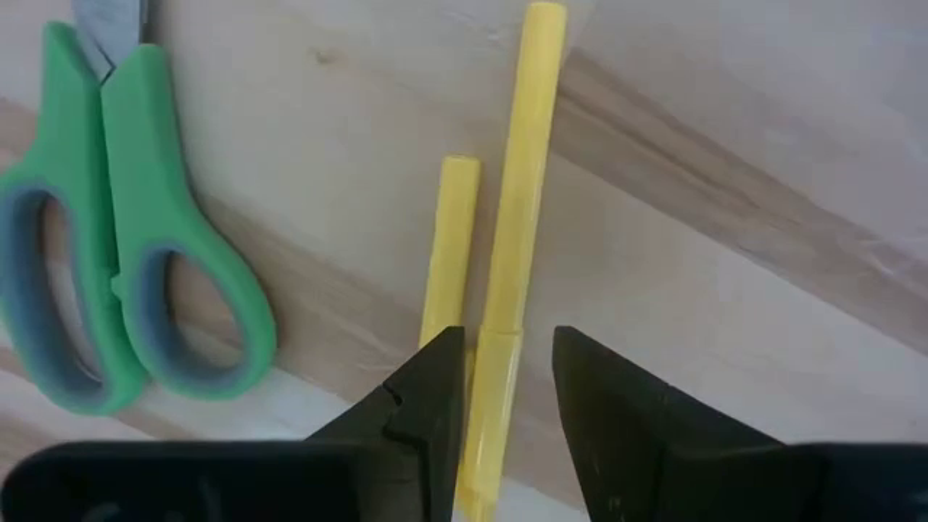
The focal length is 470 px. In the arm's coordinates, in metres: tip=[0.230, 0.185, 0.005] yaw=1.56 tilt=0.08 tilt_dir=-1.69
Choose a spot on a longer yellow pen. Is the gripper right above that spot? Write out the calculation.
Longer yellow pen: at (512, 218)
Going straight down, the gripper lands at: (510, 319)
Offset right in the image ≈ 0.000 m
Offset up in the image ≈ 0.026 m
Image right, in the arm's axes = (cos(yaw), sin(yaw)) = (cos(1.56), sin(1.56)) = (0.011, 1.000)
Image up, in the arm's axes = (-sin(yaw), cos(yaw)) = (-1.000, 0.011)
Move = offset right · image right + offset up · image up = 0.000 · (0.011, 1.000) + 0.026 · (-1.000, 0.011) = (-0.026, 0.000) m
Target = tip + move = (0.230, 0.185) + (-0.026, 0.000) = (0.204, 0.185) m
Length of the move = √((-0.026)² + 0.000²) = 0.026 m
Lined up (within 0.02 m)? 0.026 ≥ 0.02, so no
